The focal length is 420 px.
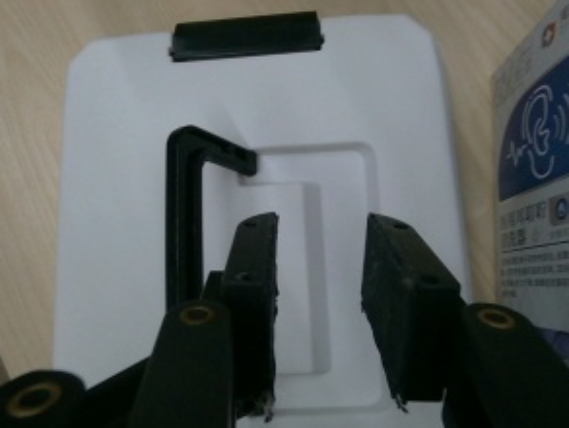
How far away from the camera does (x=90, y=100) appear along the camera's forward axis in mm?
188

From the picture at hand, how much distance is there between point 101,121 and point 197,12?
83 millimetres

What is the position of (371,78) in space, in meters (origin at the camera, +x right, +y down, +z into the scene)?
(0.038, -0.059, 0.184)

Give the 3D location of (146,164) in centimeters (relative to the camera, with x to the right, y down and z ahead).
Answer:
(-6.0, -2.1, 18.2)

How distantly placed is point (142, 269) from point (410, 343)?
0.429ft

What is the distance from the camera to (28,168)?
8.48 inches

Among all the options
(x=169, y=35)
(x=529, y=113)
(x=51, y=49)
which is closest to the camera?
(x=529, y=113)

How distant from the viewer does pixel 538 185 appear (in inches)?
6.37

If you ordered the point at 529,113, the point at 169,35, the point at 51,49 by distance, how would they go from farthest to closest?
the point at 51,49 → the point at 169,35 → the point at 529,113

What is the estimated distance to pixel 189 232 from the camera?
5.46 inches

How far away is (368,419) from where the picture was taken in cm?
16.5

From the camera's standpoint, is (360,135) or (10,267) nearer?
(360,135)

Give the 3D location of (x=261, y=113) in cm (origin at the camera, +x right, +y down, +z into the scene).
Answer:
(-1.0, -4.3, 18.4)

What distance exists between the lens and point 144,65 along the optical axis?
0.621 ft

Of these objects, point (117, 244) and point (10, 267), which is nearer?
point (117, 244)

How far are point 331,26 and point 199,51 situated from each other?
0.060 meters

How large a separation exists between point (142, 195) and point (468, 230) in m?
0.150

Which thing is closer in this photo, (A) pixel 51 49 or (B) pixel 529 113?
(B) pixel 529 113

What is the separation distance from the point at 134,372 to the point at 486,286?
0.175 meters

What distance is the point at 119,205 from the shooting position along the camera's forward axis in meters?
0.180

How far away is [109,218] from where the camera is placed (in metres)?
0.180

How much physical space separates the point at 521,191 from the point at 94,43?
0.199m

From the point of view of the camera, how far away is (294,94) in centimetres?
18.4
